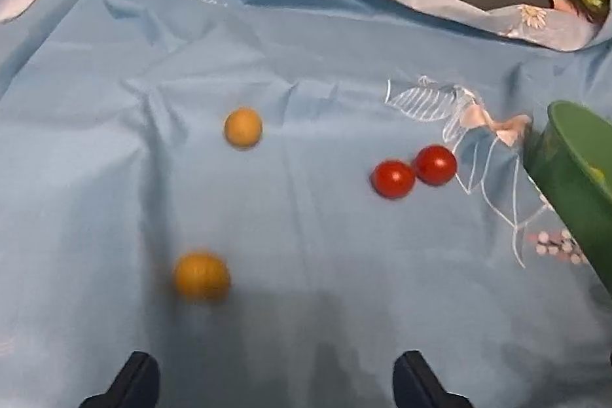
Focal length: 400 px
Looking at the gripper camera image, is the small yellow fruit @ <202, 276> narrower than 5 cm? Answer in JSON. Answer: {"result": true}
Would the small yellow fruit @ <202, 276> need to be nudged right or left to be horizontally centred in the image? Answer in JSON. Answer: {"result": "right"}
